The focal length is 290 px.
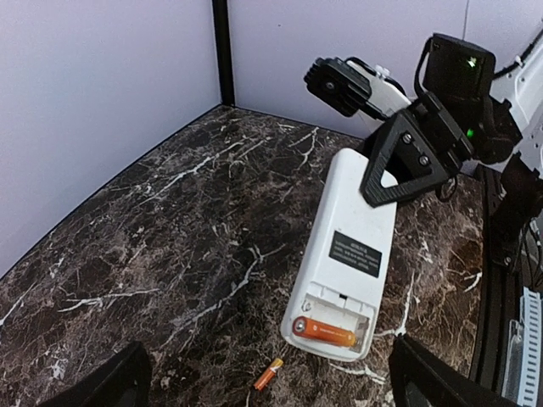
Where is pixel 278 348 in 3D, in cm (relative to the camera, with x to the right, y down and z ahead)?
(1.7, 17.0, 31.5)

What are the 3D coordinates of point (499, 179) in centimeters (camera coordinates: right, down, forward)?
(55.0, -5.9, 52.6)

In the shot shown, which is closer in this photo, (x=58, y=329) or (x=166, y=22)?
(x=58, y=329)

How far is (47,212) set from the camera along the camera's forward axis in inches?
18.47

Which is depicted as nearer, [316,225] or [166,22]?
[316,225]

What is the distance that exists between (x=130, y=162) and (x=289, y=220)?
16.21 inches

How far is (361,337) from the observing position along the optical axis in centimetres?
14.8

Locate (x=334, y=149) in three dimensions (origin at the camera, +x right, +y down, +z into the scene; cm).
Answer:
(15.1, -11.8, 60.9)

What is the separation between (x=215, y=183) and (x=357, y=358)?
43.9 centimetres

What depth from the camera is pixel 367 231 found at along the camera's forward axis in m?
0.170

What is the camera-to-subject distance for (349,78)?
0.693 feet

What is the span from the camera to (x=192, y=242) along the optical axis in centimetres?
43.6

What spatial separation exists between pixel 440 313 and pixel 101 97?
69.9 centimetres

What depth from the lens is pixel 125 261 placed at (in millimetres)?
410

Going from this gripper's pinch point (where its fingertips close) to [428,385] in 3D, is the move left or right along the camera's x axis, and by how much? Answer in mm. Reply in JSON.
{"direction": "right", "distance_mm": 45}

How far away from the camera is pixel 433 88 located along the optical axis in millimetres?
234

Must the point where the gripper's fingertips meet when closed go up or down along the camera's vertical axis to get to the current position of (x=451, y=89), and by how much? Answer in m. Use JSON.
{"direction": "up", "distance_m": 0.162}

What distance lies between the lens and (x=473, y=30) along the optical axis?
1.327 feet

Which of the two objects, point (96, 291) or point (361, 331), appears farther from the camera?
point (96, 291)

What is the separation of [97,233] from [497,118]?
60.4cm

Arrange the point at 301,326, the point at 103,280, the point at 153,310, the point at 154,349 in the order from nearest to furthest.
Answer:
1. the point at 301,326
2. the point at 154,349
3. the point at 153,310
4. the point at 103,280

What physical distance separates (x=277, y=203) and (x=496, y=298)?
39.7 cm

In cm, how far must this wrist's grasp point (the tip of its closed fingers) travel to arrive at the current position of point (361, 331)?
8.0

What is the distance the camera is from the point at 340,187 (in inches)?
6.90

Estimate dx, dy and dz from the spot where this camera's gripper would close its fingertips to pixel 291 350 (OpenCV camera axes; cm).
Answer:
(2.9, 11.7, 21.9)

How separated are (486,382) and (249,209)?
0.447 metres

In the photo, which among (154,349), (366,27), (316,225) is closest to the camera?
(316,225)
